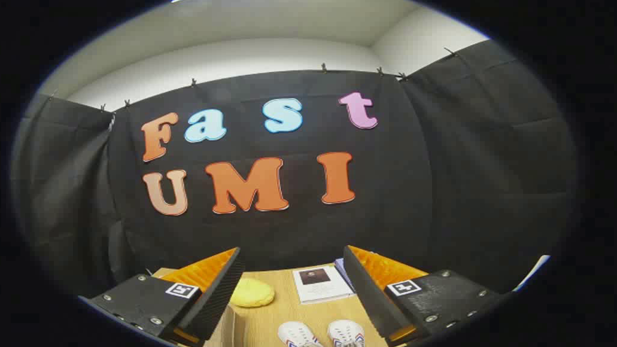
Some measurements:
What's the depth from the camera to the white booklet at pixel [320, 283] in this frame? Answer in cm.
65.1 centimeters
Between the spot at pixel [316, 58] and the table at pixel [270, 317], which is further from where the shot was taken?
The spot at pixel [316, 58]
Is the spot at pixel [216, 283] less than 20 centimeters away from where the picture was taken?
Yep
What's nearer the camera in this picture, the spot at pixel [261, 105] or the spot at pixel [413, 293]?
The spot at pixel [413, 293]
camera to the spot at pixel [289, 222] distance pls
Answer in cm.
86.0 centimeters
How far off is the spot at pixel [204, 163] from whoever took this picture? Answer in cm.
80.8 centimeters
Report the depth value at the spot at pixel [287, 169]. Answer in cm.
86.9 centimeters
